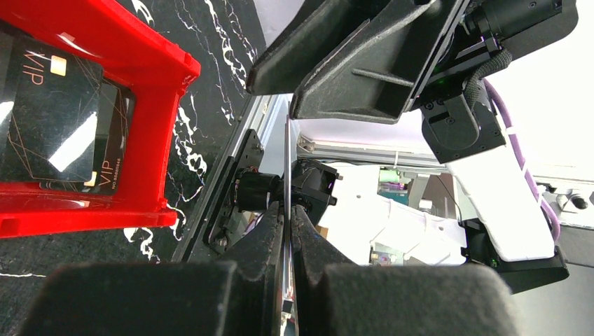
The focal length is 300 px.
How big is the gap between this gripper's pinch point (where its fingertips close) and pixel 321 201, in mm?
247

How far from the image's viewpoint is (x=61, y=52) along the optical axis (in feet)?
0.63

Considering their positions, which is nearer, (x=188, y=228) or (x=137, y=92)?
(x=137, y=92)

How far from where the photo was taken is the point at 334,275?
0.03m

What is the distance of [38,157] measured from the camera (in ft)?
0.61

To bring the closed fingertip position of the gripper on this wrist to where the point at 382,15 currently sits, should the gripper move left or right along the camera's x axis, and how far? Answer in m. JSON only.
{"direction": "right", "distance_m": 0.045}

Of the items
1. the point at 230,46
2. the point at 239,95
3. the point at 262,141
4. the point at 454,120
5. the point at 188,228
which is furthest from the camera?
the point at 262,141

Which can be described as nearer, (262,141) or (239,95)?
(239,95)

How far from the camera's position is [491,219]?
33.4 cm

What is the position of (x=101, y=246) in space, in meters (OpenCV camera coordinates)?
(-0.160, 0.064, 0.251)

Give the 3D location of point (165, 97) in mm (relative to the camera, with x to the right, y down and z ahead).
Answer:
(-106, -62, 254)

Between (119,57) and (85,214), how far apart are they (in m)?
0.12

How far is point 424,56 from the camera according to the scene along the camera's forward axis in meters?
0.16

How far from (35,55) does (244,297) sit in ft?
0.73

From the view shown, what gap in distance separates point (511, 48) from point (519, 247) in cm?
23.7

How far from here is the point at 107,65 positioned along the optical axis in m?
0.22

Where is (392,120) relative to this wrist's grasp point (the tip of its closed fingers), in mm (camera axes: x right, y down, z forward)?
(61, -47, 27)

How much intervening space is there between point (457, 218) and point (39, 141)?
35.74 inches

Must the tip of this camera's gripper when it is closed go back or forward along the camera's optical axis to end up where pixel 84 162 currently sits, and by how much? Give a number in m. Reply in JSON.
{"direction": "forward", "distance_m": 0.062}

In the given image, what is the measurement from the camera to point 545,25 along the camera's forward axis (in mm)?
206

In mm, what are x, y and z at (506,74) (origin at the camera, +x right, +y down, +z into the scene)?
(365, -163, 506)

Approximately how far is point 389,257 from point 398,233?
42 mm

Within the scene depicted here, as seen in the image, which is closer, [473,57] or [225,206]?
[473,57]

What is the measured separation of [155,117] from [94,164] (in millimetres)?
59

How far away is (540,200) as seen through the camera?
0.34 metres

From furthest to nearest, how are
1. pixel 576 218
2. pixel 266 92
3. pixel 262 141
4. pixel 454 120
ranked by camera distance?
pixel 576 218 → pixel 262 141 → pixel 454 120 → pixel 266 92

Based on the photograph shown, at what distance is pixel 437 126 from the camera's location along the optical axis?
25.8cm
